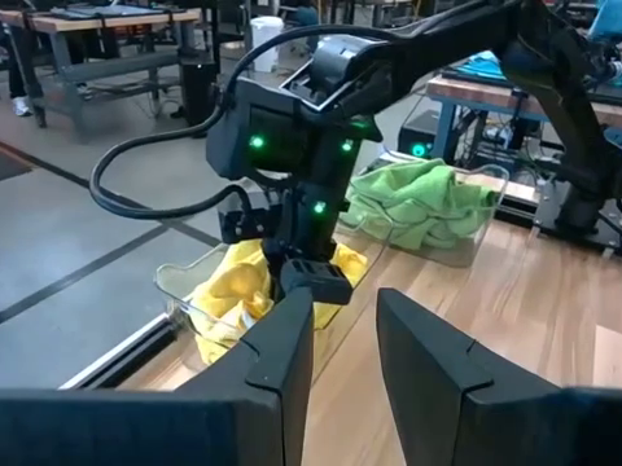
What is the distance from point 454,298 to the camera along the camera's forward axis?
556 mm

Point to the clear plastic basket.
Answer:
[191, 308]

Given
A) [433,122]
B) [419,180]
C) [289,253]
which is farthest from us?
[433,122]

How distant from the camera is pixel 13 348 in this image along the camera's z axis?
1537 mm

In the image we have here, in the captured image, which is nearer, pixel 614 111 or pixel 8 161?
pixel 614 111

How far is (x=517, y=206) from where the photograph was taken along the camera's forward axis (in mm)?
765

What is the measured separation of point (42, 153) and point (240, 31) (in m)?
3.265

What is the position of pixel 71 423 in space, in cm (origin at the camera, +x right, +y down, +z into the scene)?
(-2.0, 1.6, 3.4)

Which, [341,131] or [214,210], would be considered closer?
[341,131]

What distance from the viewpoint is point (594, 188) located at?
0.626 m

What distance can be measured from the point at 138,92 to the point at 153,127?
43.7 cm

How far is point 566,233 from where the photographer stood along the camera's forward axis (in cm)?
68.2

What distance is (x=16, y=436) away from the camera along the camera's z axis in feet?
0.114

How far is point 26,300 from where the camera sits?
1.758 m

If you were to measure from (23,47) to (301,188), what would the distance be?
3944 millimetres

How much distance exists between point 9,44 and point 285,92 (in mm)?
4193

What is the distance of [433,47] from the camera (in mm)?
363

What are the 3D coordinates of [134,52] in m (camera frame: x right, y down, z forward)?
(-1.589, -1.625, 3.761)
